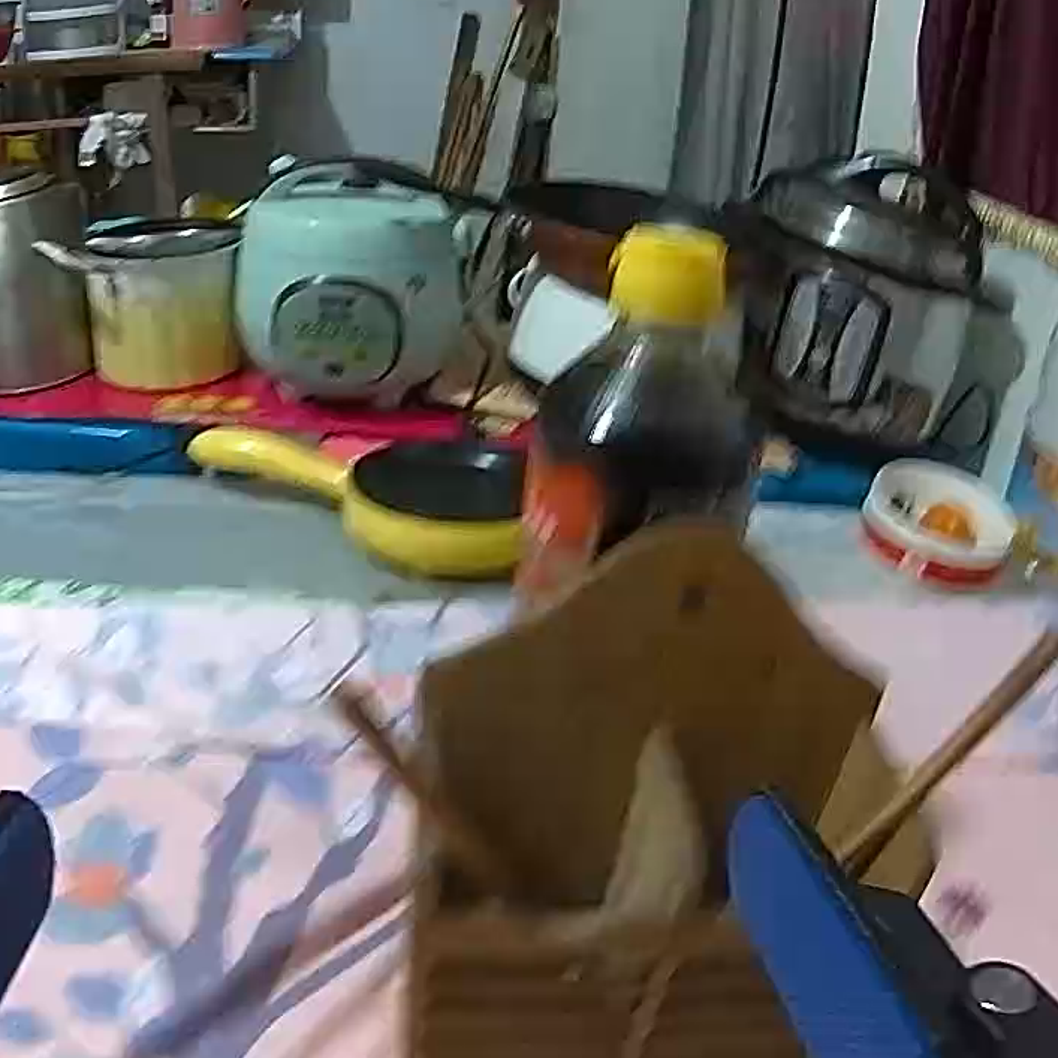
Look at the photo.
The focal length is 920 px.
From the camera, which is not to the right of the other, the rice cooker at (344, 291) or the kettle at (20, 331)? the kettle
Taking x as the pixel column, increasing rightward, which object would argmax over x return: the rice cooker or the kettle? the rice cooker
